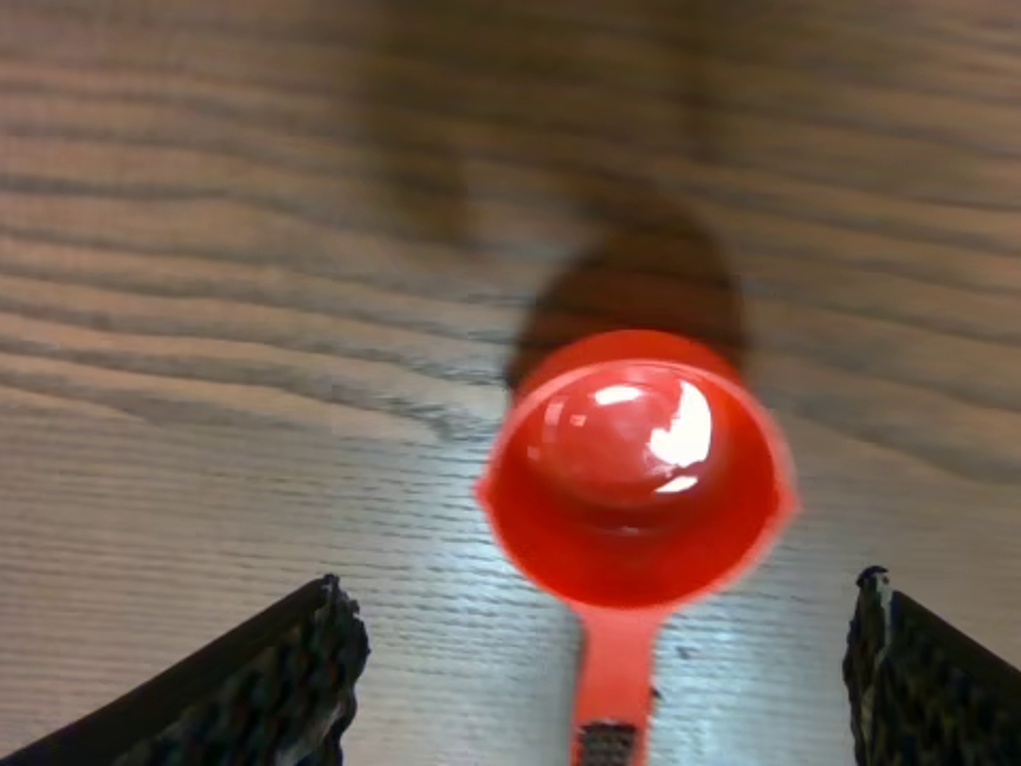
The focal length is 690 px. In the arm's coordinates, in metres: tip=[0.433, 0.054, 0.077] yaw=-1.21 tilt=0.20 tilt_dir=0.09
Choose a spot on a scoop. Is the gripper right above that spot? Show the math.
Scoop: pixel (637, 479)
Where the gripper would land: (590, 436)
Error right in the picture ≈ 0.012 m
Error up in the picture ≈ -0.012 m
Picture right, in the arm's axes = (cos(yaw), sin(yaw)) = (cos(-1.21), sin(-1.21)) = (0.353, -0.936)
Picture up, in the arm's axes = (-sin(yaw), cos(yaw)) = (0.936, 0.353)
Move = error right * picture right + error up * picture up = 0.012 * (0.353, -0.936) + (-0.012) * (0.936, 0.353) = (-0.007, -0.015) m
Goal = tip + move = (0.433, 0.054) + (-0.007, -0.015) = (0.426, 0.039) m
Length of the move = sqrt((-0.007)^2 + (-0.015)^2) = 0.017 m
Lined up (within 0.02 m)? 0.017 < 0.02, so yes
